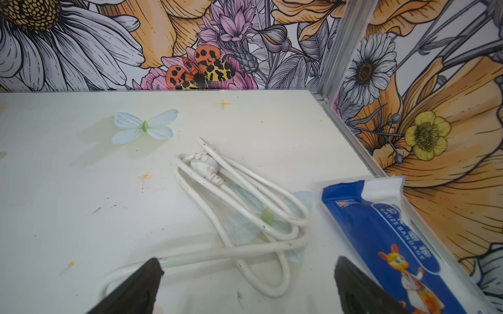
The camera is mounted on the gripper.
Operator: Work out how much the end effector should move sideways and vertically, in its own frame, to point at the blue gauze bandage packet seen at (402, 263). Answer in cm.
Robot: right by 13 centimeters, down by 5 centimeters
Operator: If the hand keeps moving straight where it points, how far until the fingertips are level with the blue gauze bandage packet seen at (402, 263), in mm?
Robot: about 37 millimeters
